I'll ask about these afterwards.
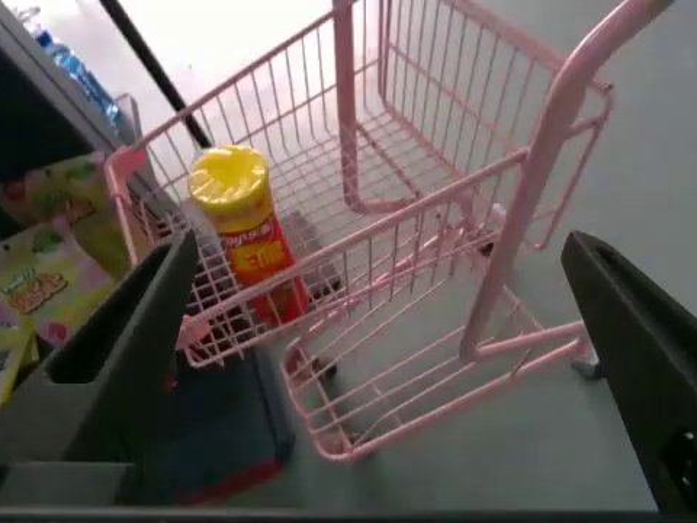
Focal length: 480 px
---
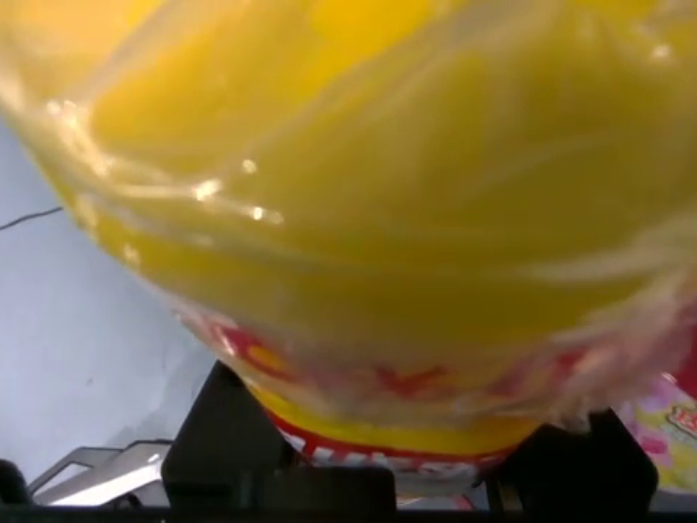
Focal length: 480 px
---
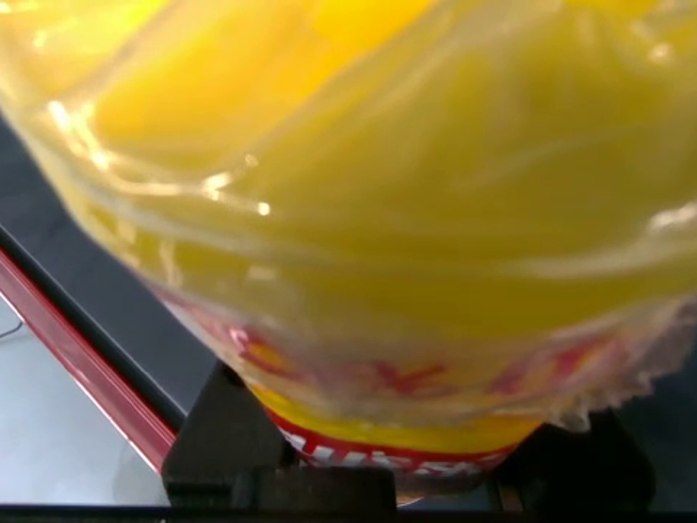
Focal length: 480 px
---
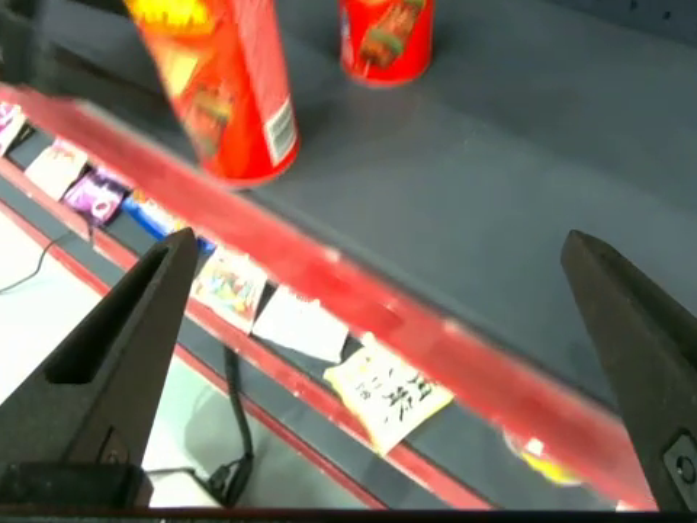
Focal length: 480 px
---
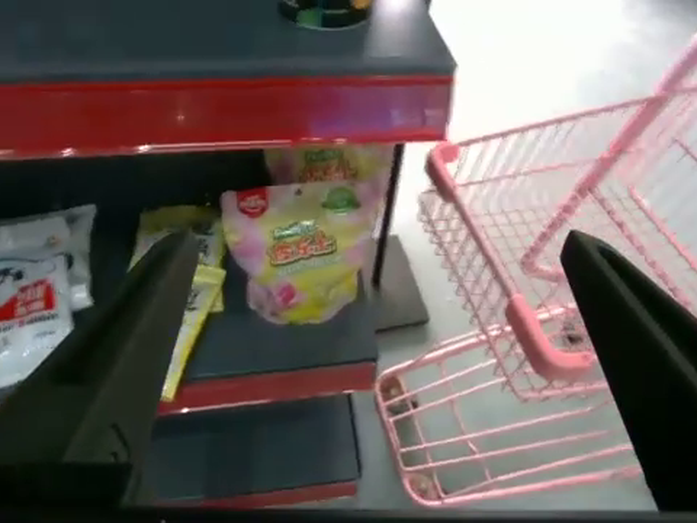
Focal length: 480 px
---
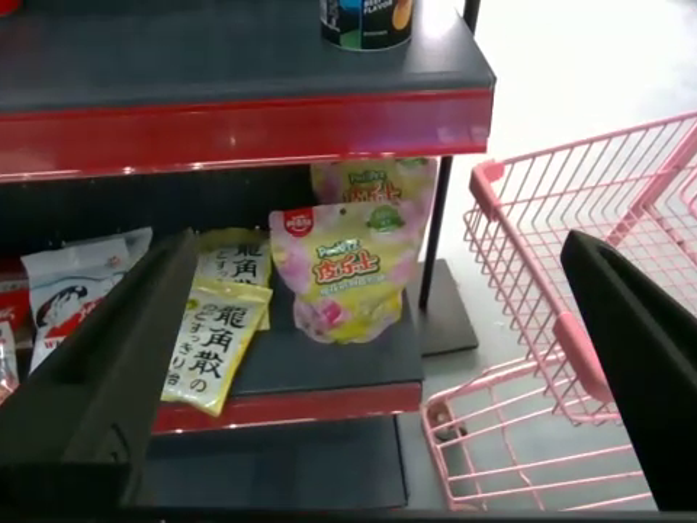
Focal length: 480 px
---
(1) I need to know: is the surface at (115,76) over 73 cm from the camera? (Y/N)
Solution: N.
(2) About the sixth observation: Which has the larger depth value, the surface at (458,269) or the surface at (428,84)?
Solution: The surface at (458,269).
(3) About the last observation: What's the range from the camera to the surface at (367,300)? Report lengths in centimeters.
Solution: 58.9 cm.
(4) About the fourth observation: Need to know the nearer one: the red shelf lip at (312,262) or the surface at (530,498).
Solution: The red shelf lip at (312,262).
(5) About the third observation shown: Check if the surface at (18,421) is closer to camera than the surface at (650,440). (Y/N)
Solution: N.
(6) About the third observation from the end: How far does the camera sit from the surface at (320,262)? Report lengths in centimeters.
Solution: 27.7 cm.
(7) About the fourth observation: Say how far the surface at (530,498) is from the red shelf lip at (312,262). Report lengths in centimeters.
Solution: 46.0 cm.
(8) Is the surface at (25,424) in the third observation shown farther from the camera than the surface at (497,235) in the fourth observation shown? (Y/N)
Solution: Y.
